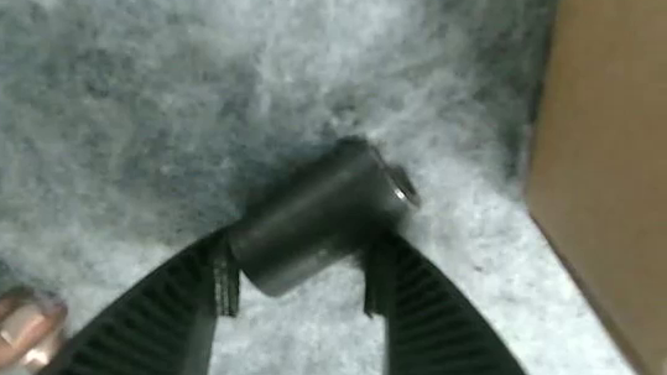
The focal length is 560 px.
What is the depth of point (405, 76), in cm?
11.8
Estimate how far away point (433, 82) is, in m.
0.118
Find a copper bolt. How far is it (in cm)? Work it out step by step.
Location: (21, 328)
Endpoints: (21, 287), (21, 368)
Size in the image = 368 − 287 = 81 px
True size ≈ 1.9 cm
Distance from the camera = focal length × true size / size in the image = 560 × 1.9 / 81 = 13.1 cm
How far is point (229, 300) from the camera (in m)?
0.115
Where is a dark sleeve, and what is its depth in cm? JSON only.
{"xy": [318, 215], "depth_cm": 11.7}
